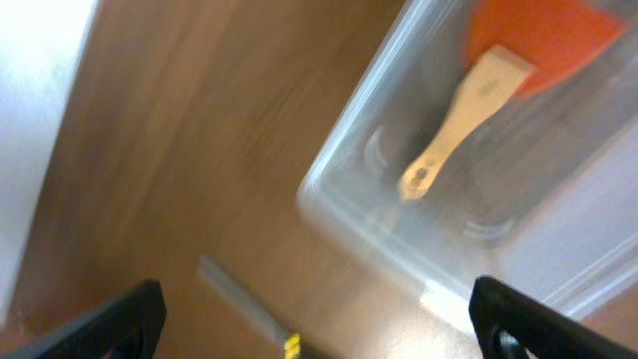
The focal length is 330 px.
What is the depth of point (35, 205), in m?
0.482
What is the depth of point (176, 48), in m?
0.339
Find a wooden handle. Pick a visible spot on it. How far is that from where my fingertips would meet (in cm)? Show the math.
Where the fingertips would meet: pixel (317, 295), depth ~ 9.5 cm
Wooden handle: pixel (501, 70), depth ~ 24.8 cm
Ahead = object depth - fingertip depth = 24.8 - 9.5 = 15.3 cm
Right of the fingertips ~ 14.1 cm
Down from the fingertips ~ -11.9 cm
Total distance = sqrt(ahead**2 + right**2 + down**2) = sqrt(15.3**2 + 14.1**2 + (-11.9)**2) = 24.0 cm
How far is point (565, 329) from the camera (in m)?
0.062
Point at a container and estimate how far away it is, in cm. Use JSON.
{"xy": [523, 217], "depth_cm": 27.9}
